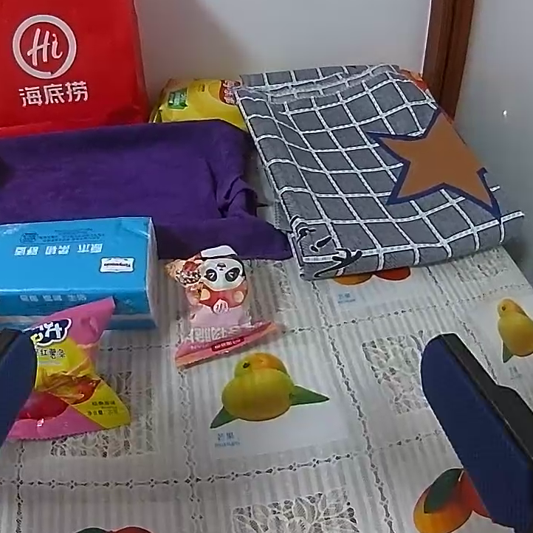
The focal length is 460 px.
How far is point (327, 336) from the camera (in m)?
0.360
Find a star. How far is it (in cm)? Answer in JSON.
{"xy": [435, 157], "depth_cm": 50.2}
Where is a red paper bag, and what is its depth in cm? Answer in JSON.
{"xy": [45, 21], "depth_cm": 48.1}
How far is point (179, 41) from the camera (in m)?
0.641
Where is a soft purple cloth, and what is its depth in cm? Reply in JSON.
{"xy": [176, 173], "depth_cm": 53.9}
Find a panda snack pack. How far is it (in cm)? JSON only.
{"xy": [213, 280], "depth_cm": 34.6}
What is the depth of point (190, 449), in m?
0.279
